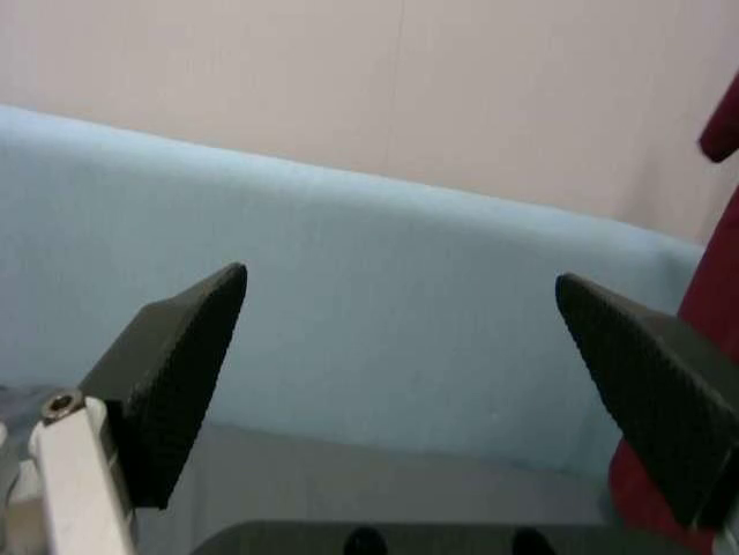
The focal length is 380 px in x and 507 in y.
Prompt: Estimate depth: the light blue backrest @ (346, 290).
a. 0.38 m b. 1.26 m c. 0.69 m d. 0.21 m
Response: a

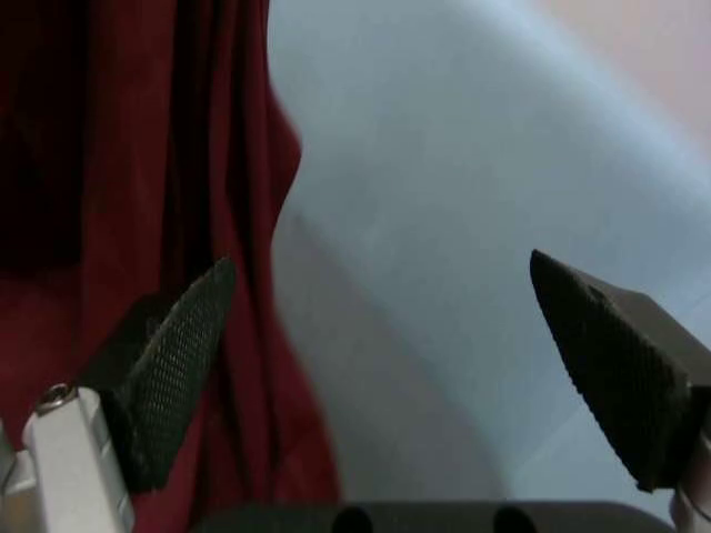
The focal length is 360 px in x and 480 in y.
Prompt: Estimate depth: the spot at pixel (480, 143).
a. 0.10 m b. 0.47 m c. 0.22 m
Response: b

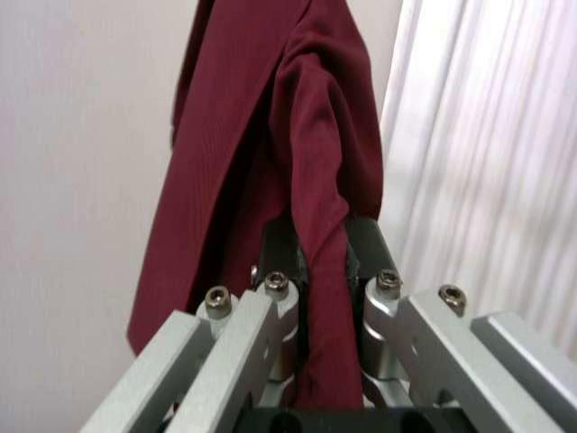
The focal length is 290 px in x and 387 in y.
Prompt: Estimate depth: the dark red garment @ (261, 107).
a. 0.14 m b. 0.26 m
Response: a

